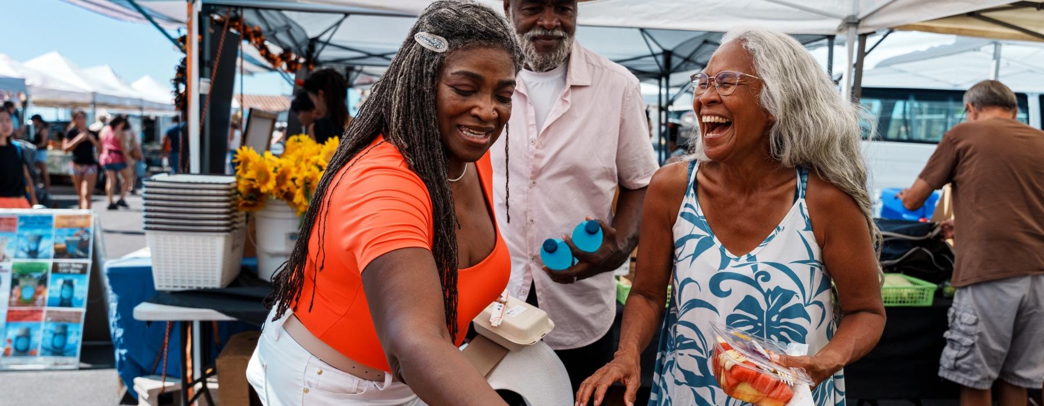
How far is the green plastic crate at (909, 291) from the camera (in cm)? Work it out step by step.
Opposite edges: (881, 289), (937, 289)
Actual size ≈ 31.2 cm
Size in pixels = 937 - 881 = 56 px
Focal length ≈ 670 px
Depth = focal length · actual size / size in pixels = 670 · 31.2 / 56 = 373.3 cm
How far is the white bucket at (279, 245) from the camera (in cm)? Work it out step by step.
Opposite edges: (266, 202), (271, 281)
Actual size ≈ 36.4 cm
Size in pixels = √((271 - 266)² + (281 - 202)²) = 79 px
Depth = focal length · actual size / size in pixels = 670 · 36.4 / 79 = 308.7 cm
